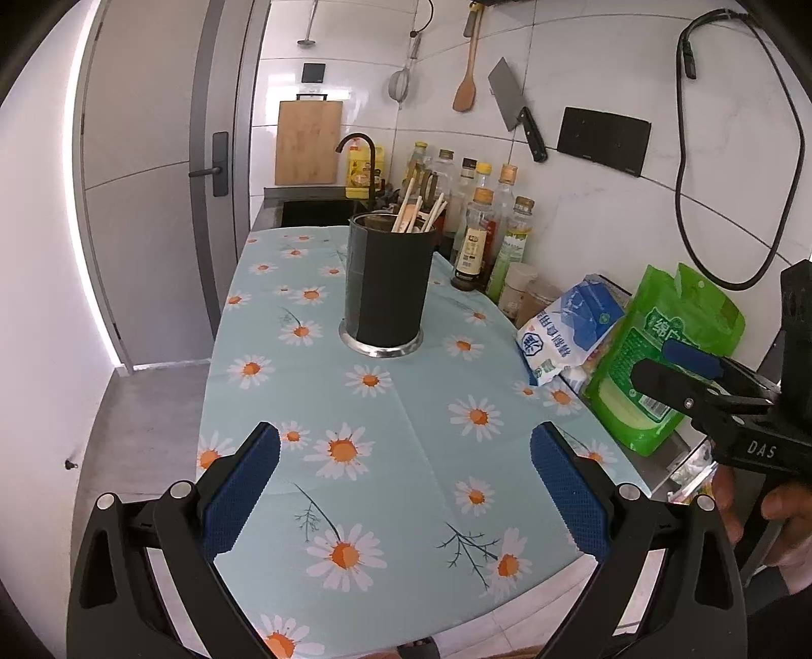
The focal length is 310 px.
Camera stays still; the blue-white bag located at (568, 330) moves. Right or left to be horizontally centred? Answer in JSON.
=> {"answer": "left"}
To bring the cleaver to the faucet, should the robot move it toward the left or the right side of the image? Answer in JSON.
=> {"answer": "left"}
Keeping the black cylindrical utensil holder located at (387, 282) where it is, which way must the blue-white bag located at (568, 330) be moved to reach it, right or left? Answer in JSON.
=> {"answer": "left"}
